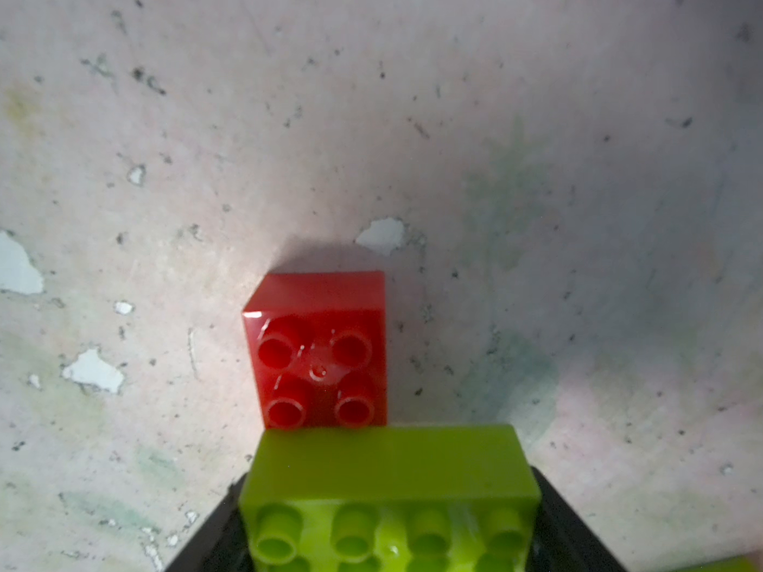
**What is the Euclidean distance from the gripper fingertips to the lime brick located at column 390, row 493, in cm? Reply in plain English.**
Right now, the lime brick located at column 390, row 493 is 2.7 cm from the gripper tips.

